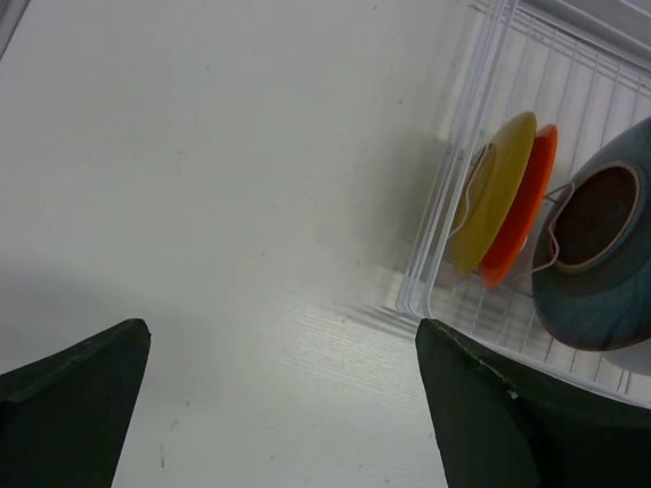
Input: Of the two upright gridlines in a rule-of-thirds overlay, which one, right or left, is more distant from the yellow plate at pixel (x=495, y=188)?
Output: Left
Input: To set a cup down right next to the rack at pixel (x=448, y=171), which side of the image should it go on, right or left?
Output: Right
